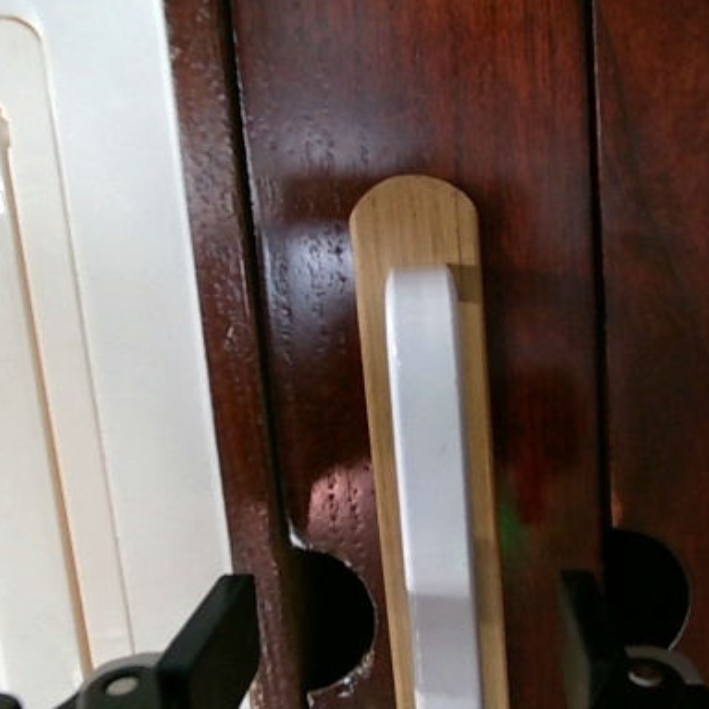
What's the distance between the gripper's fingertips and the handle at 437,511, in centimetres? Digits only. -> 2.6
